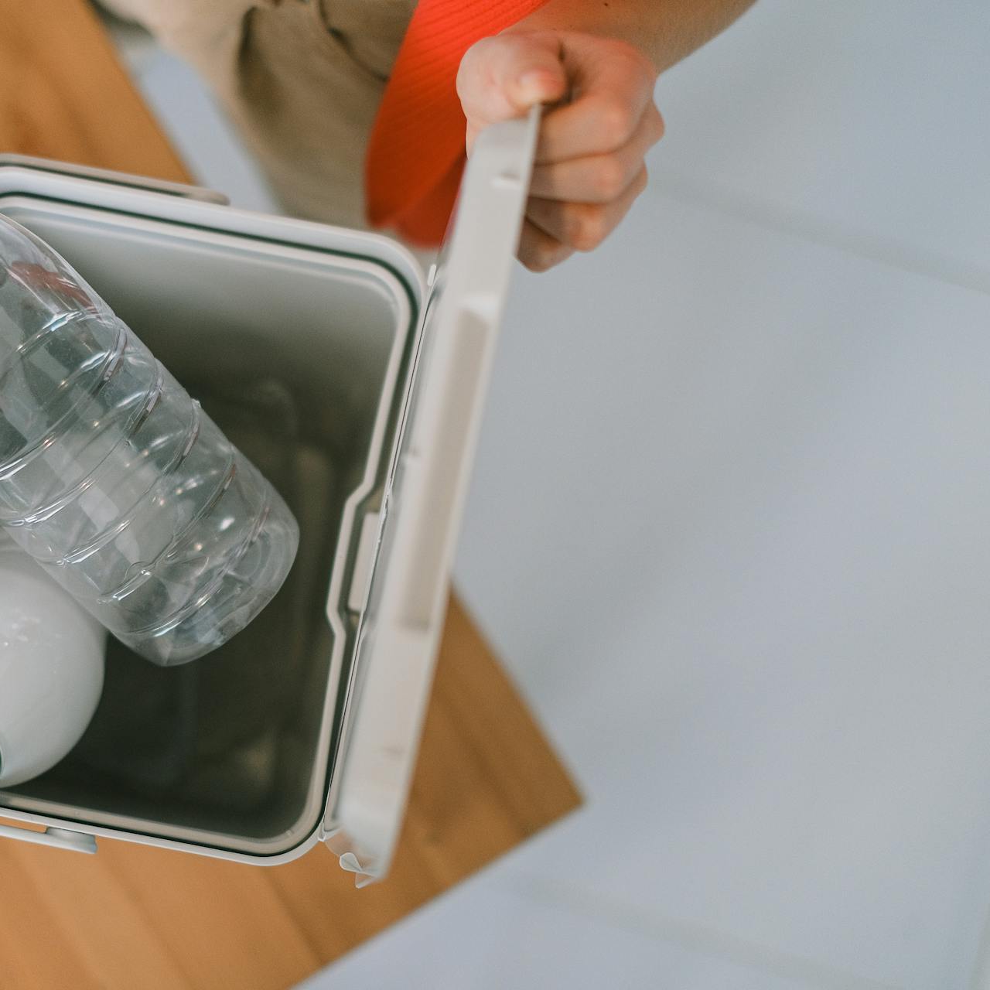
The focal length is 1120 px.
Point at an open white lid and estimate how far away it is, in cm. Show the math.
Location: (427, 500)
Endpoints: (361, 880), (510, 121)
Size in the image = sqrt((510 - 361)^2 + (880 - 121)^2) = 773 px
True size: about 21.4 cm
Depth = focal length * true size / size in the image = 1120 * 21.4 / 773 = 31.0 cm
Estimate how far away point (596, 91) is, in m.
0.375
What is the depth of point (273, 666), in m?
0.568
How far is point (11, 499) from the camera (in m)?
0.530
